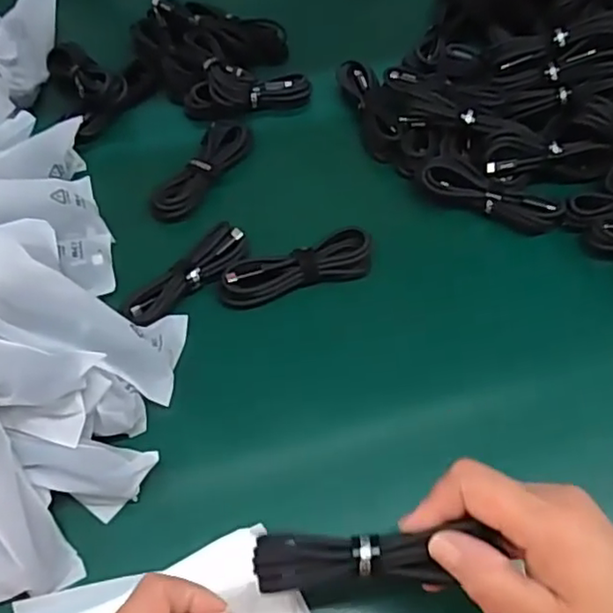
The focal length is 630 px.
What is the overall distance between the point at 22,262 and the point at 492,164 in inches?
13.69

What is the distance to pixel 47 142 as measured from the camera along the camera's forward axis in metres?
0.476

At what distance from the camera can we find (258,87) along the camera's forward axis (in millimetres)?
550

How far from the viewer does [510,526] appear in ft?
0.860

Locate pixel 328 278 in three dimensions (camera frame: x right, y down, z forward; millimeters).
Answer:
(16, -20, 462)

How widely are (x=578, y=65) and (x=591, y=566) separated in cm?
41.7

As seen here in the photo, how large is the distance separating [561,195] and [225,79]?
0.291m

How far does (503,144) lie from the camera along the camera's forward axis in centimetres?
48.7

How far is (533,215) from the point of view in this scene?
48.7 centimetres

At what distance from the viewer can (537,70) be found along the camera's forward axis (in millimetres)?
521

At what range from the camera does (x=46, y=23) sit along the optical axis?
0.575 meters

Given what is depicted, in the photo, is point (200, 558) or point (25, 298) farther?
point (25, 298)

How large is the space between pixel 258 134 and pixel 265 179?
0.165 ft

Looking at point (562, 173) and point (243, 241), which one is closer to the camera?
point (243, 241)

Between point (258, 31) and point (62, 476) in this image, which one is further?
point (258, 31)

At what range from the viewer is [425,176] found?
50.1cm

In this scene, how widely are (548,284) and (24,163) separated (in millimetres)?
411

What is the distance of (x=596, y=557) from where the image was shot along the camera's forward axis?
9.77 inches

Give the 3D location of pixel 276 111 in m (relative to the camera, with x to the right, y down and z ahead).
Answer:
(-0.027, -0.175, 0.563)

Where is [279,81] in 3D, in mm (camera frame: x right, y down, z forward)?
(-24, -201, 559)

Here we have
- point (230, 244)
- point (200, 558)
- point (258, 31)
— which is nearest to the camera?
point (200, 558)

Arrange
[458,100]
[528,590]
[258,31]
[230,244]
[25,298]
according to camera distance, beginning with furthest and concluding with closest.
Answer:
[258,31] → [458,100] → [230,244] → [25,298] → [528,590]

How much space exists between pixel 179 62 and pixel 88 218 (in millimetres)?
185
